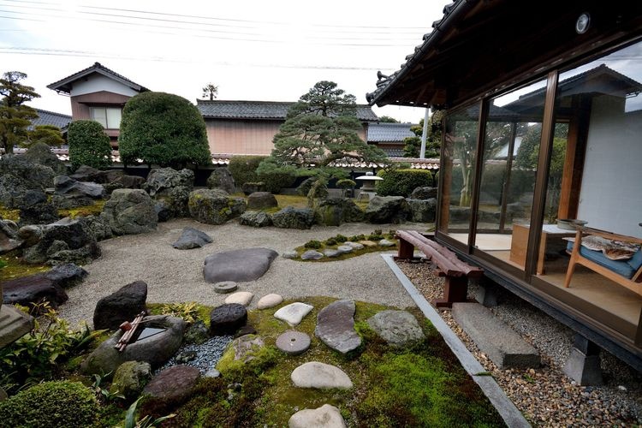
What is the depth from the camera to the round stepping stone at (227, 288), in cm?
423.0
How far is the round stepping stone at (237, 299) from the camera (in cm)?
391.0
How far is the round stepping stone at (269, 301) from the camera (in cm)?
378.1
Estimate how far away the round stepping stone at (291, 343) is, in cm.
282.0
